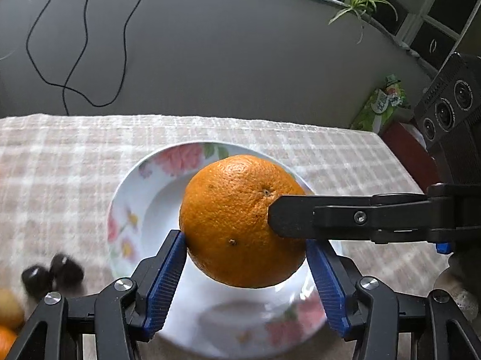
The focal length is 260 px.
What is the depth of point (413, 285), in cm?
22.6
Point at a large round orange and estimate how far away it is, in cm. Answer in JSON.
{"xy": [241, 220], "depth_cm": 11.3}
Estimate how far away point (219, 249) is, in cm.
11.2
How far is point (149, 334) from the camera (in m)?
0.063
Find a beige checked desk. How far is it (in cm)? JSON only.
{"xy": [44, 150], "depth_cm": 19.2}
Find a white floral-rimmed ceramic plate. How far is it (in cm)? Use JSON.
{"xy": [136, 200], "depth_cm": 17.1}
